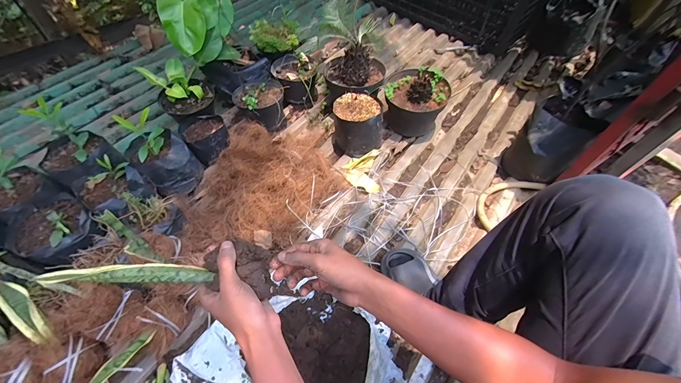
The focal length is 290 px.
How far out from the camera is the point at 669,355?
12.20 inches

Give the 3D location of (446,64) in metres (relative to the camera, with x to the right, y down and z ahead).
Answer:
(0.473, -0.565, 1.290)

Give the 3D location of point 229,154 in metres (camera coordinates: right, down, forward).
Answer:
(-0.327, -0.111, 0.856)

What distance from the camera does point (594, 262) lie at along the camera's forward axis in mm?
322

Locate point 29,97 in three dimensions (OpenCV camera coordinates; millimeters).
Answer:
(-1207, -363, 1125)

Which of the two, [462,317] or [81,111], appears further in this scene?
[81,111]

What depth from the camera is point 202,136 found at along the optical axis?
35.59 inches

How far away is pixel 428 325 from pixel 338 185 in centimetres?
56.0

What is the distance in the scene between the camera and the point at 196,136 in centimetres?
90.1

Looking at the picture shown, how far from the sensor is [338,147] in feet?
3.208

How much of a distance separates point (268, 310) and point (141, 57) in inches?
57.05

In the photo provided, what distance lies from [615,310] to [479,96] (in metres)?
1.031

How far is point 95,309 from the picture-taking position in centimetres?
58.5

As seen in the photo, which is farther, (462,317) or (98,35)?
(98,35)

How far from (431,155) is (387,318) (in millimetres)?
750

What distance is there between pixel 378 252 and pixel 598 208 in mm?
522

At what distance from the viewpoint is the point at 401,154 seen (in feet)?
3.262

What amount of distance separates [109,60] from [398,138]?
1.288 metres

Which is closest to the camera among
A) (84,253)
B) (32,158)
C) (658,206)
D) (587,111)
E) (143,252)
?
(658,206)

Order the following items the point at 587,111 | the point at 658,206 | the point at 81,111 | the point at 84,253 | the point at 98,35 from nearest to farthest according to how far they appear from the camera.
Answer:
the point at 658,206 < the point at 84,253 < the point at 587,111 < the point at 81,111 < the point at 98,35

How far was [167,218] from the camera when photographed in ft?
2.397

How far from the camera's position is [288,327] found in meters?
0.658

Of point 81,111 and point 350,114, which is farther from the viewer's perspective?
point 81,111
